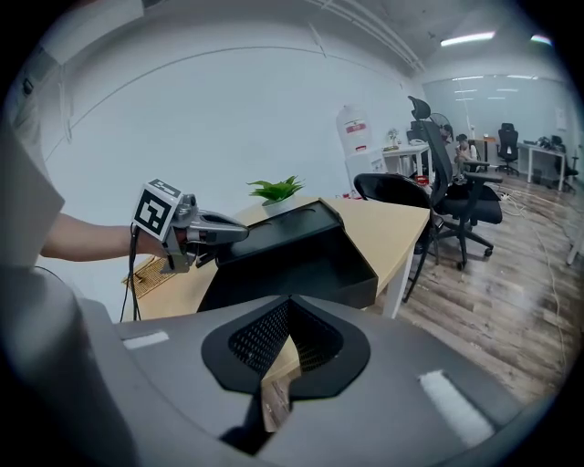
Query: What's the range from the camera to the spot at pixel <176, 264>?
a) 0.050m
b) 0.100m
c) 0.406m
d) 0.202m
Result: d)
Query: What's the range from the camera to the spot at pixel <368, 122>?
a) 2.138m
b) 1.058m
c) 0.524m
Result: b)
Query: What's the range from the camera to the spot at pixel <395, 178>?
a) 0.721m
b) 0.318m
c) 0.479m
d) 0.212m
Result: c)
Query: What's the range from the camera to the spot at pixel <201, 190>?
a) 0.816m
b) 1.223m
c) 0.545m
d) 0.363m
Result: a)
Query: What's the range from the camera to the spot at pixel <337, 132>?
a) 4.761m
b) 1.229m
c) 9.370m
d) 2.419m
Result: b)
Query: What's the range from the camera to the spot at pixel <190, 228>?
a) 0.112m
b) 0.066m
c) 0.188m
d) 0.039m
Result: c)
